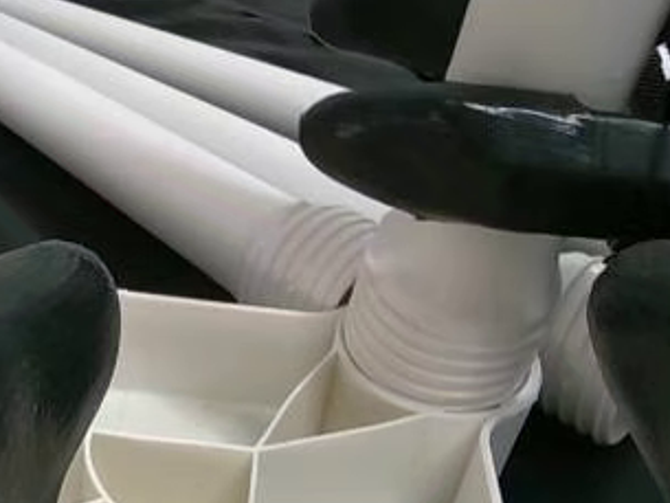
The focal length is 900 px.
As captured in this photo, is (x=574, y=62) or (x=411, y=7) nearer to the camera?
(x=574, y=62)

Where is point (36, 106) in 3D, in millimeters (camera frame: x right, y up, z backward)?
(-118, 57, -346)

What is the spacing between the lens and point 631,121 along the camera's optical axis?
162 millimetres

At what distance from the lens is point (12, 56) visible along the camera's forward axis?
37.8cm

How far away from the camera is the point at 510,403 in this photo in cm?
21.5

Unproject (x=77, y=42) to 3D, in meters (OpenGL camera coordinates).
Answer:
(-0.129, 0.105, -0.439)

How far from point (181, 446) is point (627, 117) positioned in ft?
0.367

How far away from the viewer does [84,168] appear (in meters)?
0.323

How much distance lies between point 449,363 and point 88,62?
0.264 meters

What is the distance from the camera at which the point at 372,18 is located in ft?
0.755

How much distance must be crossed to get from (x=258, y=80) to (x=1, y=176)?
0.399 feet

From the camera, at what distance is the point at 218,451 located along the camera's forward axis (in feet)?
0.631

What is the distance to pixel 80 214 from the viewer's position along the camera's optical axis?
0.319 meters

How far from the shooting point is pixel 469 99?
163mm

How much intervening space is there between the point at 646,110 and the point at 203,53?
0.896 ft

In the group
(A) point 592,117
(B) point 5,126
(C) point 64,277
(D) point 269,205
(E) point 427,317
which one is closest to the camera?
(C) point 64,277

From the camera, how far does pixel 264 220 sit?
26.8 cm

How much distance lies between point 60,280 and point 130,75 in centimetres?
32.2

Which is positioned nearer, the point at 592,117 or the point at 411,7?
the point at 592,117

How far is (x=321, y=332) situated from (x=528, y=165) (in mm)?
89

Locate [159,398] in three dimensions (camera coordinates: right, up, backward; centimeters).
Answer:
(-4.6, -3.9, -23.4)

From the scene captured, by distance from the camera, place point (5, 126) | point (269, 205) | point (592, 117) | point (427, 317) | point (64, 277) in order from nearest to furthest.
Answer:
point (64, 277)
point (592, 117)
point (427, 317)
point (269, 205)
point (5, 126)

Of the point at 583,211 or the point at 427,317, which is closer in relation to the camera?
the point at 583,211
